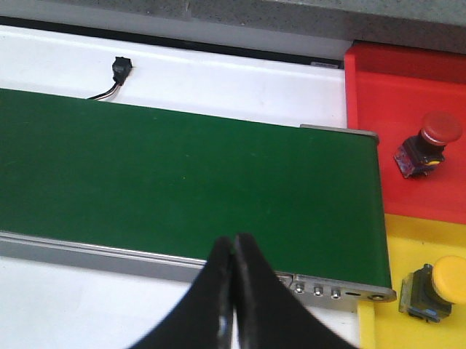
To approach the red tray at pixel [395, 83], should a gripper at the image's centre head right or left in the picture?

Right

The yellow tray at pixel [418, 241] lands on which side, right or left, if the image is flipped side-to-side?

Left

